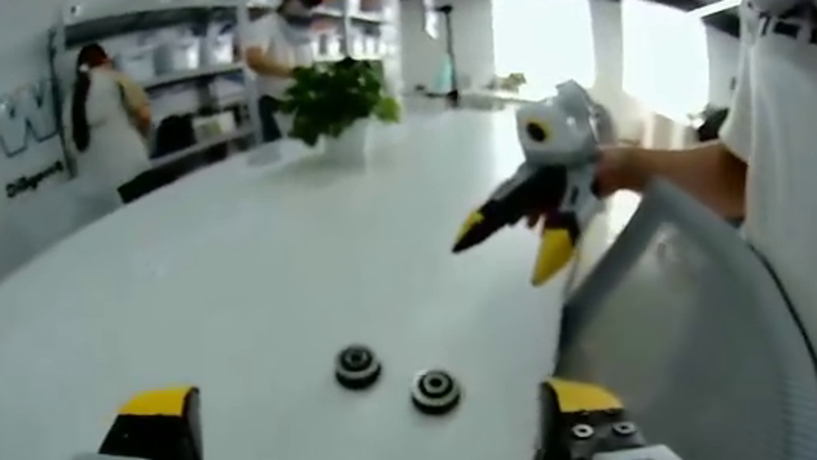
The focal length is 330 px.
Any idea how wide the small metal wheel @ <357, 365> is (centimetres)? 4.1
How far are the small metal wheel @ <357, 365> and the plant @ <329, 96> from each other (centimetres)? 73.4
